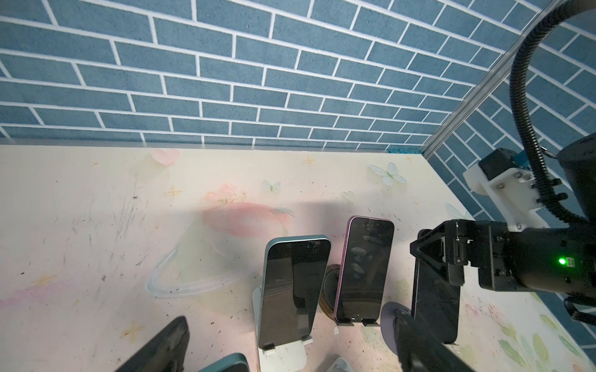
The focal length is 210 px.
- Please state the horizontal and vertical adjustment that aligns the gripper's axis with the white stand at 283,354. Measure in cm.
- To center the white stand at 283,354 on the tool axis, the gripper moves 1.0 cm to the left and 22.0 cm down.
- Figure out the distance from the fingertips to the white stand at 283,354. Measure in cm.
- The distance from the fingertips to the white stand at 283,354 is 24.4 cm.
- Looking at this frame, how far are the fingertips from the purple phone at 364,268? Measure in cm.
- Distance from the claw tips to the purple phone at 364,268 is estimated at 22.9 cm.
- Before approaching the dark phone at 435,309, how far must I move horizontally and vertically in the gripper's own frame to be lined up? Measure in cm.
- To center the dark phone at 435,309 on the tool axis, the gripper moves 20.2 cm to the right and 17.2 cm down.
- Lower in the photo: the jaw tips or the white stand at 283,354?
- The white stand at 283,354 is lower in the photo.
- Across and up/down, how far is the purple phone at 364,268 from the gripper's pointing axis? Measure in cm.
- To center the purple phone at 364,268 on the tool axis, the gripper moves 10.4 cm to the right and 12.8 cm down.
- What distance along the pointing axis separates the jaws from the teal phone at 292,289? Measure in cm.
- The teal phone at 292,289 lies ahead of the gripper tips, along the gripper axis, by 9.9 cm.
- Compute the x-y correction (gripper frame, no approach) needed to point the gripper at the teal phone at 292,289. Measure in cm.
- The in-plane displacement from the gripper axis to the teal phone at 292,289 amounts to 0.1 cm to the right and 9.7 cm down.
